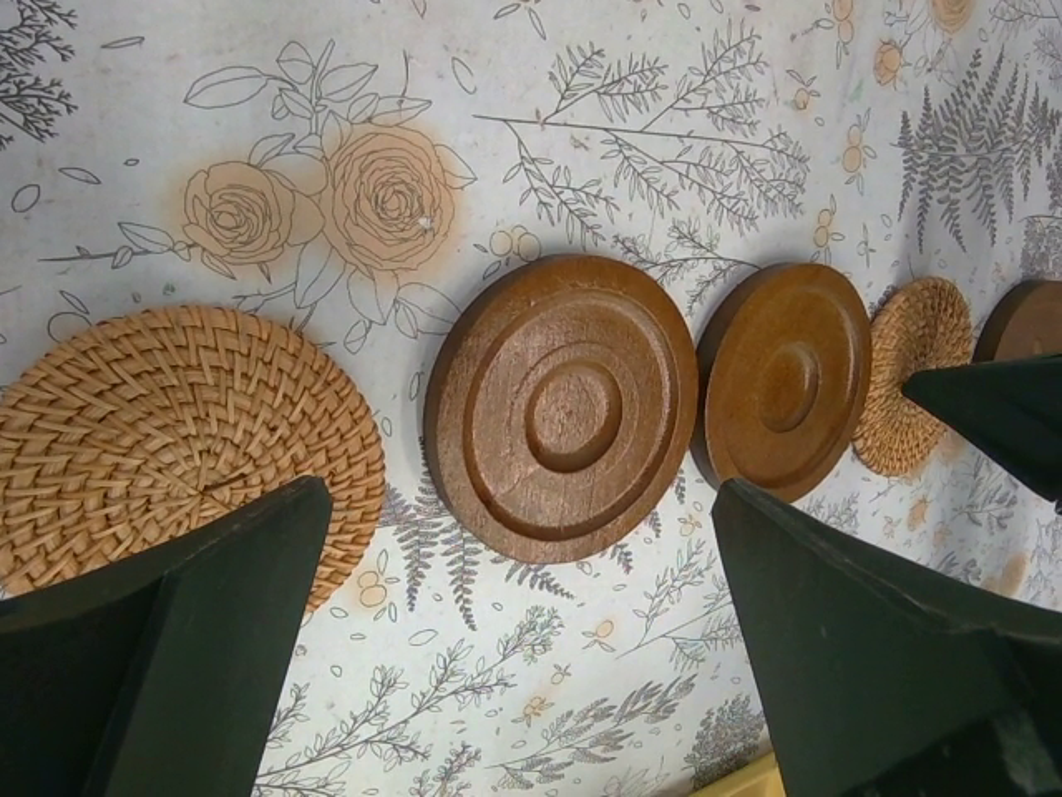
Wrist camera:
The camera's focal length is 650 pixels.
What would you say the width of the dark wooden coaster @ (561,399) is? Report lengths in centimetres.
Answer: 10.7 cm
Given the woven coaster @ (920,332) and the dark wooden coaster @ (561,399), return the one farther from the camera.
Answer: The woven coaster
